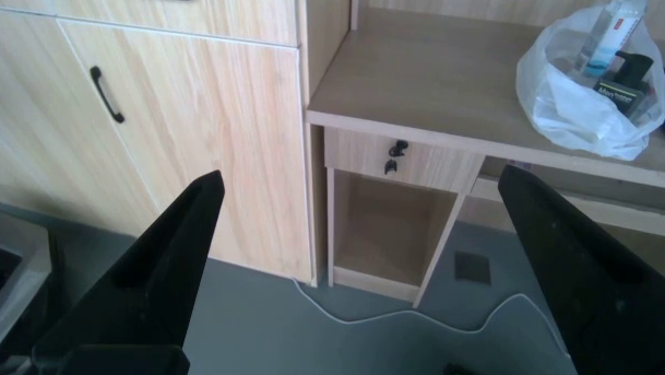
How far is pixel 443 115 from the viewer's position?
25.62 inches

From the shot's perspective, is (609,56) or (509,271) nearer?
(609,56)

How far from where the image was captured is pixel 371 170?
0.723 m

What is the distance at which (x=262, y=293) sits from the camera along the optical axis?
111.8cm

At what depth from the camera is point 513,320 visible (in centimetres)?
109.5

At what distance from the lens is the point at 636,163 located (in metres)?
0.584

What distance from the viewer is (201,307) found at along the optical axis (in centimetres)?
107.8

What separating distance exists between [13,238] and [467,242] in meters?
1.385

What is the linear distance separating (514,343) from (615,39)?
82.9 centimetres

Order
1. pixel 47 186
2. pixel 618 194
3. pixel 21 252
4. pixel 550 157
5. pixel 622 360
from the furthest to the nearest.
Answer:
pixel 47 186 → pixel 21 252 → pixel 618 194 → pixel 550 157 → pixel 622 360

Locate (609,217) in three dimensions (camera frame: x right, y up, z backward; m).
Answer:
(0.501, -0.054, -0.662)

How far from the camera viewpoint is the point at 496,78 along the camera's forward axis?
2.397ft

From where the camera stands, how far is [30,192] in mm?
1143

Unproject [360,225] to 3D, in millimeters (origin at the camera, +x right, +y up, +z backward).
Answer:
(87, -122, -1150)

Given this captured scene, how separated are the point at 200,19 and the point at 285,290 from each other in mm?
814

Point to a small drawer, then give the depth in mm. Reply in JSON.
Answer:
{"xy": [398, 162], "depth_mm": 696}

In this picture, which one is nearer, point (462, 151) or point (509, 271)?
point (462, 151)

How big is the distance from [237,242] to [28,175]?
26.20 inches

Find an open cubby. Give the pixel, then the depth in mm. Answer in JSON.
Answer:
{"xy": [387, 238], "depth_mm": 1127}
